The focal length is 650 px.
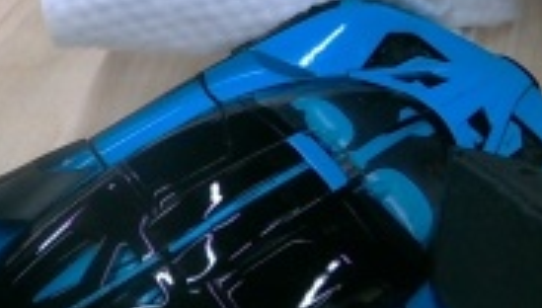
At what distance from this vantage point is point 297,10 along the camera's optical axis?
0.14 m

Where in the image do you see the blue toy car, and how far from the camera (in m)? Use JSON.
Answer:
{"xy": [247, 268], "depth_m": 0.094}

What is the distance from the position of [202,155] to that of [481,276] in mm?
43

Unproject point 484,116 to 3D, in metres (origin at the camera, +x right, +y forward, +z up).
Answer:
(0.036, 0.124, 0.007)

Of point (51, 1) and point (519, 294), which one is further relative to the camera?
point (51, 1)

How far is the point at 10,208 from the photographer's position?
9.7 centimetres

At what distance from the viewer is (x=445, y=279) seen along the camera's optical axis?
99 millimetres

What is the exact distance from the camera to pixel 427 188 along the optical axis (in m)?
0.11

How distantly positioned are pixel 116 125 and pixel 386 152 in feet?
0.15

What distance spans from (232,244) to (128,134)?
29 mm

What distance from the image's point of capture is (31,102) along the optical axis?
0.469ft

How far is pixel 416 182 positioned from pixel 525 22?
8.7 cm

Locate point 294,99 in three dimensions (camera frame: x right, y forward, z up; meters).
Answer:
(0.004, 0.117, 0.010)

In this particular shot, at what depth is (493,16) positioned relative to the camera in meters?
0.18

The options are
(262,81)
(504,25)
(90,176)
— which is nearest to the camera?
(90,176)

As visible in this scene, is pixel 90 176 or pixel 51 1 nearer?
pixel 90 176

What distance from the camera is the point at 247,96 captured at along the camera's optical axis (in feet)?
0.39

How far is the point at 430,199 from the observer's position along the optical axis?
111mm
